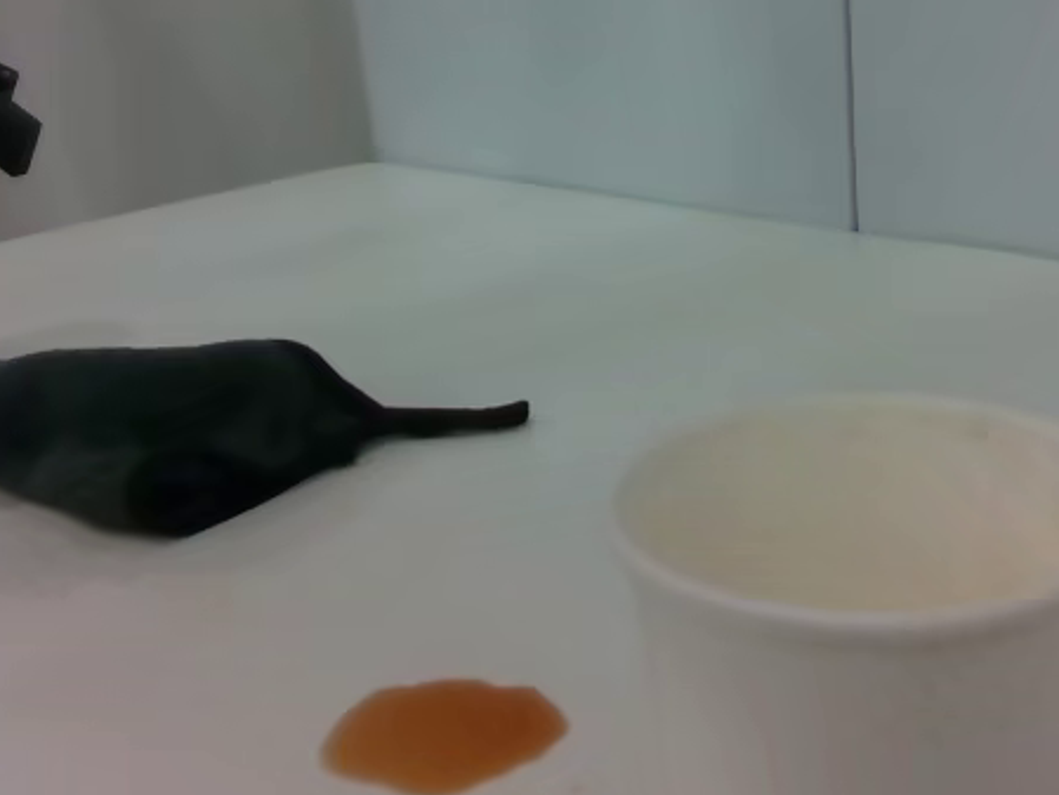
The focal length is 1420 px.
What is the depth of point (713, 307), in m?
0.553
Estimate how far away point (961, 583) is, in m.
0.217
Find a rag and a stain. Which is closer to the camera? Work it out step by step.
Rag: at (142, 428), depth ≈ 41.2 cm
Stain: at (442, 732), depth ≈ 29.2 cm
Compare the depths: 29.2 < 41.2
Answer: stain
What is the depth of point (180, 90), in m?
1.183
